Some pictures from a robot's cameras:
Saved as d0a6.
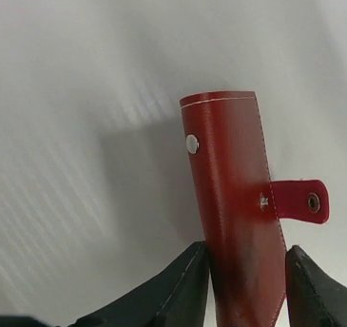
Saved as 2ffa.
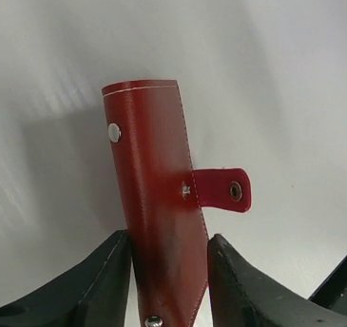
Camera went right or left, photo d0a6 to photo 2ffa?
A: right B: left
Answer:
A
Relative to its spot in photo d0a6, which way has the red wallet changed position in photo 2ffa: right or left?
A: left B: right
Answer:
A
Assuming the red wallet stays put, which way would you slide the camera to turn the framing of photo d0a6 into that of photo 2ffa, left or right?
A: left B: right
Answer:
B
